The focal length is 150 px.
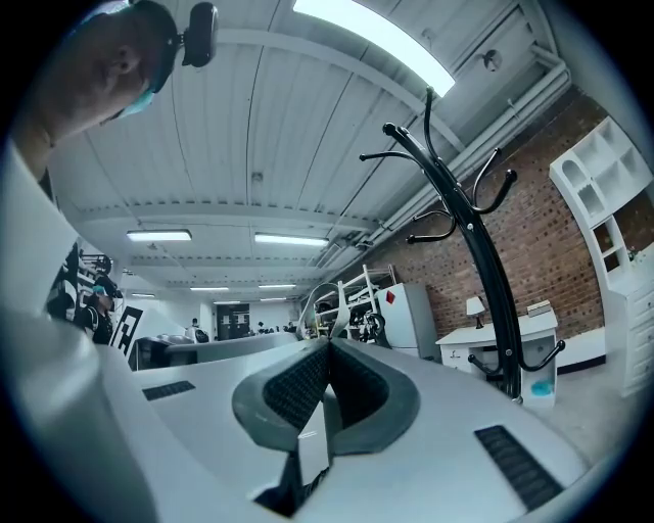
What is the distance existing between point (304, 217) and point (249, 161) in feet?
3.69

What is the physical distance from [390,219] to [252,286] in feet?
14.56

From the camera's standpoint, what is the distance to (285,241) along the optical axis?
240.1 cm

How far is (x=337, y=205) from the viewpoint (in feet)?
7.82

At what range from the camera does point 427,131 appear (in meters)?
0.29

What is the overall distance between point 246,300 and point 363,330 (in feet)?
13.36

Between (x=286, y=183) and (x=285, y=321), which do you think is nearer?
(x=286, y=183)

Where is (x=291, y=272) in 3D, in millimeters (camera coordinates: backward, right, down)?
(-4650, -1138, 361)

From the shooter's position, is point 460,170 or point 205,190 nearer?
point 460,170

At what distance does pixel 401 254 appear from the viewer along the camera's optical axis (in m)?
2.62

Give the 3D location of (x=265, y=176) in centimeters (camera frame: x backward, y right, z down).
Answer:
(-165.6, -77.1, -102.5)

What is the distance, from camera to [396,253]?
8.857ft

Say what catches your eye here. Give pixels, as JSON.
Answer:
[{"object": "coat stand", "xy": [478, 240]}]

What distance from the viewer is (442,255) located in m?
1.89

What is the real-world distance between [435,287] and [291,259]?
11.179 feet

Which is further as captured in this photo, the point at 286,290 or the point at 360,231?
the point at 286,290

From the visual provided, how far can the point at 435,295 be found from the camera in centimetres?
199.4

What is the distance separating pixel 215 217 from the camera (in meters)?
1.84
